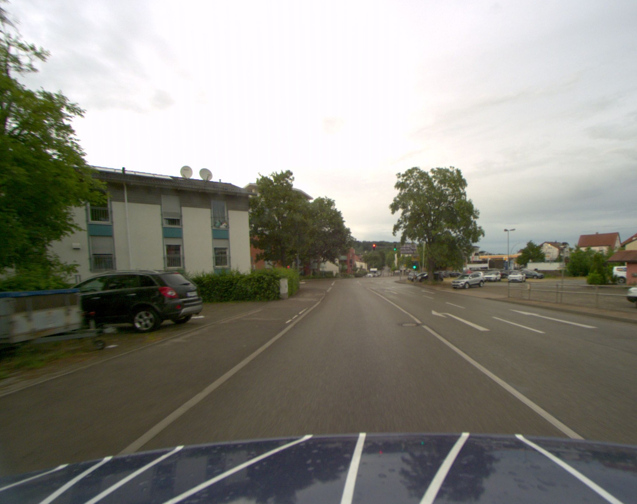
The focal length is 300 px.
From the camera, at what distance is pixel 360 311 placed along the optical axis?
44.5ft

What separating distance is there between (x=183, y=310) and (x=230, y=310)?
613cm

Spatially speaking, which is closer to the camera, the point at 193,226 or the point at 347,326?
the point at 347,326

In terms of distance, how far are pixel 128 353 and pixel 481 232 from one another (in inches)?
1439

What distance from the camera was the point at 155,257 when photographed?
71.6 ft

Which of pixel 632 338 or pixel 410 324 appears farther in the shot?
pixel 410 324

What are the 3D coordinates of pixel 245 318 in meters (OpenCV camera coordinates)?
(-2.75, 2.58, 12.13)

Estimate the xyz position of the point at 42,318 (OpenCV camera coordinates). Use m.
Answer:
(-5.33, 1.34, 6.76)

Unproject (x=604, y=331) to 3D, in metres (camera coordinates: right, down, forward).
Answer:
(7.78, 2.12, 7.09)

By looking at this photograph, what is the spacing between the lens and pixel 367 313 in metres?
12.9

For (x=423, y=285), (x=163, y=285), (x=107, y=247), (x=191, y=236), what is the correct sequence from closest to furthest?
1. (x=163, y=285)
2. (x=107, y=247)
3. (x=191, y=236)
4. (x=423, y=285)

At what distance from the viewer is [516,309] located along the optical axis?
12748 mm

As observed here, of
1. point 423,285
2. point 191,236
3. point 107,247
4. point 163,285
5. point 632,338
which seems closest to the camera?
point 632,338

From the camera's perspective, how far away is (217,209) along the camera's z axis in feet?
79.0

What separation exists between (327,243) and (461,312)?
47.7 meters

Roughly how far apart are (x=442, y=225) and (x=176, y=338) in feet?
111

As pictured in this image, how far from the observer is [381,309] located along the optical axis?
45.8ft

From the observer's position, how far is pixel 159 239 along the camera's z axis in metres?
22.0

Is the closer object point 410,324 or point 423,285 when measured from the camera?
point 410,324

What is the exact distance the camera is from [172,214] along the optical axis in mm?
22484

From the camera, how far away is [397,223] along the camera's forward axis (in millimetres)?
38745

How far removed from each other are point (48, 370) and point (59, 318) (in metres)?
1.46

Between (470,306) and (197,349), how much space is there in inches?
494
